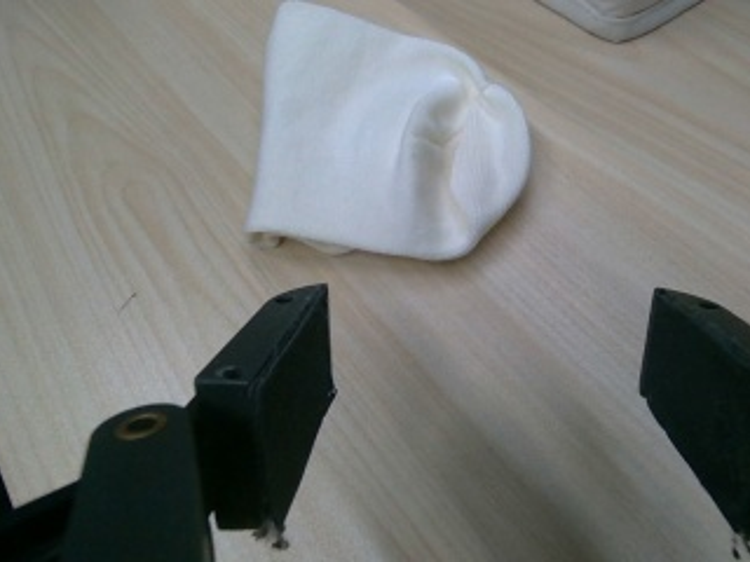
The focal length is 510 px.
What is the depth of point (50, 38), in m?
0.229
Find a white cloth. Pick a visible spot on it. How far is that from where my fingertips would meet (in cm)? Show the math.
Where the fingertips would meet: at (477, 310), depth ≈ 11.2 cm
White cloth: at (394, 148), depth ≈ 15.5 cm
Forward = object depth - fingertip depth = 15.5 - 11.2 = 4.3 cm
Right of the fingertips ≈ -2.2 cm
Down from the fingertips ≈ -4.7 cm
Straight-line distance = √(forward² + right² + down²) = √(4.3² + (-2.2)² + (-4.7)²) = 6.7 cm
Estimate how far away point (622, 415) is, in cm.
12.8
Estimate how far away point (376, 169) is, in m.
0.153
